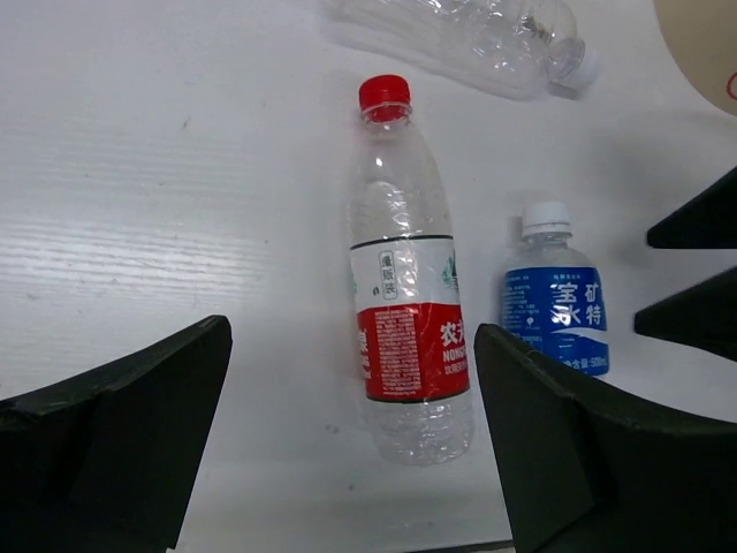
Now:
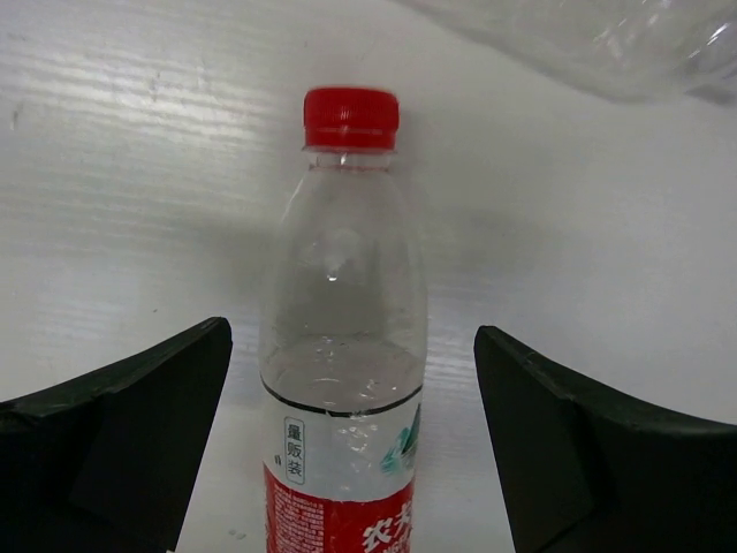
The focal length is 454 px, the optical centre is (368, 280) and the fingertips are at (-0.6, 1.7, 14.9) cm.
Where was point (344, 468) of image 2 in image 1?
[422, 277]
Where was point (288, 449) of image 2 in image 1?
[383, 276]
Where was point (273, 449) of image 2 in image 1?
[371, 286]
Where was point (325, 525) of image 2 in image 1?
[415, 325]
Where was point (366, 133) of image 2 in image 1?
[397, 97]
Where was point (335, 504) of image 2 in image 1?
[420, 305]
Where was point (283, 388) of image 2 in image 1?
[376, 231]
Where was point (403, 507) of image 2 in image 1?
[460, 321]
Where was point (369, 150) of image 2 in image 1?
[399, 107]
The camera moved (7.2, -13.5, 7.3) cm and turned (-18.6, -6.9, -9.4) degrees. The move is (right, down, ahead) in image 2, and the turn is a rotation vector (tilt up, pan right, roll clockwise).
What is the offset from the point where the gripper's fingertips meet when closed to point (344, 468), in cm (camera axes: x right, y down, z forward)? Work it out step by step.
Match in image 1: (422, 277)
Lens distortion: small
With the camera's turn undone = (422, 277) rotated by (18.6, 6.9, 9.4) degrees = (496, 137)
Disparity in y = 137 − 468 = -331 px
Pixels from centre = 137 − 280 = -143 px
Depth = (focal length × move down − pixels from centre × move ahead) ÷ disparity = (454 × (-13.5) − (-143) × 7.3) ÷ (-331) = (-6129 − (-1043.9)) ÷ (-331) = -5085.1 ÷ (-331) = 15.4 cm
Right of the camera = (x − centre x) × depth ÷ focal length = (344 − 368) × 15.4 ÷ 454 = -0.8 cm
Down from the camera = (y − centre y) × depth ÷ focal length = (468 − 280) × 15.4 ÷ 454 = 6.4 cm
Offset = (right, down, depth) − fingertips = (-0.8, 6.4, 15.4) − (-0.6, 1.7, 14.9) = (-0.2, 4.7, 0.5) cm
Between the fingers? no
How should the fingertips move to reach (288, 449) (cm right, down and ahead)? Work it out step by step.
Match in image 1: (383, 276)
Lens distortion: small
With the camera's turn undone = (383, 276) rotated by (18.6, 6.9, 9.4) degrees = (454, 130)
Disparity in y = 130 − 449 = -319 px
Pixels from centre = 130 − 280 = -150 px
Depth = (focal length × move down − pixels from centre × move ahead) ÷ disparity = (454 × (-13.5) − (-150) × 7.3) ÷ (-319) = (-6129 − (-1095)) ÷ (-319) = -5034 ÷ (-319) = 15.8 cm
Right of the camera = (x − centre x) × depth ÷ focal length = (288 − 368) × 15.8 ÷ 454 = -2.8 cm
Down from the camera = (y − centre y) × depth ÷ focal length = (449 − 280) × 15.8 ÷ 454 = 5.9 cm
Offset = (right, down, depth) − fingertips = (-2.8, 5.9, 15.8) − (-0.6, 1.7, 14.9) = (-2.2, 4.2, 0.9) cm
Between the fingers? no
